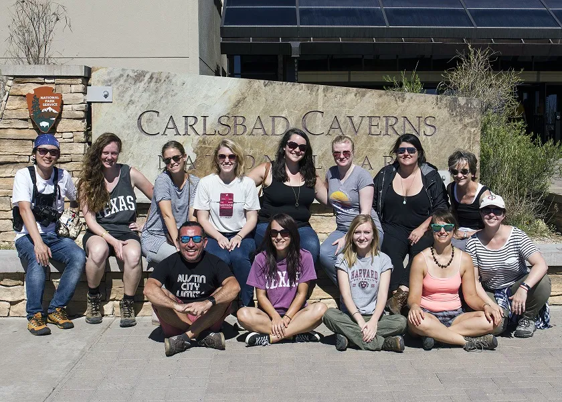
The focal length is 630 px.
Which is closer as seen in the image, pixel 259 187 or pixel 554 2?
pixel 259 187

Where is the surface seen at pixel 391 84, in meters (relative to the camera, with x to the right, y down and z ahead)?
(2.70, -2.86, 15.36)

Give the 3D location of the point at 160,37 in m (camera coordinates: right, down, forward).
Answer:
(-2.26, -3.06, 11.73)

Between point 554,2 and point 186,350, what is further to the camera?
point 554,2

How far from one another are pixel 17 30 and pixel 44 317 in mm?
7684

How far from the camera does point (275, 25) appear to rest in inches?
507

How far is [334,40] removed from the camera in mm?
12977

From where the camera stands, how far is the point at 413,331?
15.0 ft

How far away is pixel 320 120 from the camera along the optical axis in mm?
6863

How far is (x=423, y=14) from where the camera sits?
44.3 feet

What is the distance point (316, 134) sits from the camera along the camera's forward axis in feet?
22.5

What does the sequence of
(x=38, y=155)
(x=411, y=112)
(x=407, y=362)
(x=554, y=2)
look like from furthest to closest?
(x=554, y=2), (x=411, y=112), (x=38, y=155), (x=407, y=362)

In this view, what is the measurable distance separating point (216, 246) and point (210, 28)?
9.57 m

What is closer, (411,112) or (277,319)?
(277,319)

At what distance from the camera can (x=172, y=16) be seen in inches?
462

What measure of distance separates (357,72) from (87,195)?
11361mm

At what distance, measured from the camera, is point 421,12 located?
1357 cm

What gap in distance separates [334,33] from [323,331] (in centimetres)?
914

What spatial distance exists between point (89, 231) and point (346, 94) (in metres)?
3.14

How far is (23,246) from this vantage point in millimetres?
5098

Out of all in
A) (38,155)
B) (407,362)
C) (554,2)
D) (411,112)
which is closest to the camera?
(407,362)

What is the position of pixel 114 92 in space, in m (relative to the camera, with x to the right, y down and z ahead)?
(-1.82, -1.19, 6.86)

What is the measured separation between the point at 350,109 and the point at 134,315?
3.20 meters
